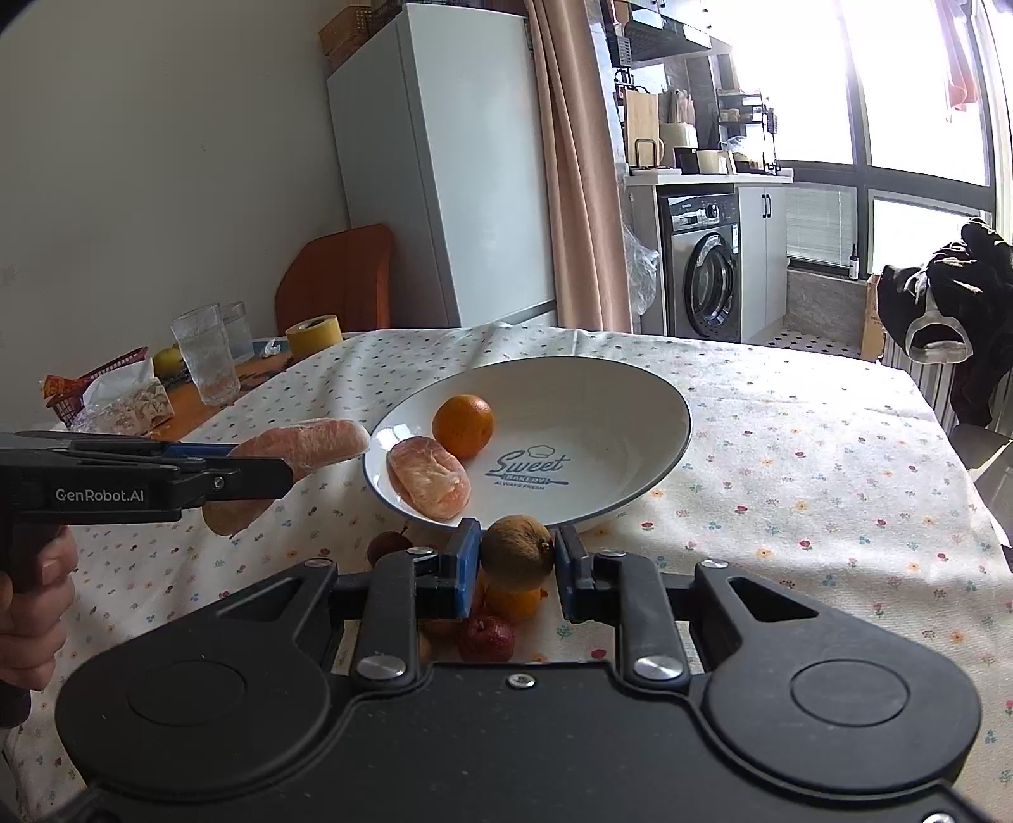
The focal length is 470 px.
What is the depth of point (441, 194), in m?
0.997
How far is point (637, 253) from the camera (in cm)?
145.1
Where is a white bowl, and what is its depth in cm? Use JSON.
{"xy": [589, 432], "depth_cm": 33.2}
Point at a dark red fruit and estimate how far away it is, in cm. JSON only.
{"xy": [385, 538], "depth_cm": 23.9}
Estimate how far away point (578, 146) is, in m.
1.142
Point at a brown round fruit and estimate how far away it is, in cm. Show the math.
Location: (518, 555)
Edges: (517, 515), (517, 591)
Span in the image = 591 - 515 = 76 px
Actual span ~ 2.1 cm
Depth = focal length * actual span / span in the image = 470 * 2.1 / 76 = 13.0 cm
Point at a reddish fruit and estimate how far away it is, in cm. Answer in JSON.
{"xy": [483, 638], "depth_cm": 18.1}
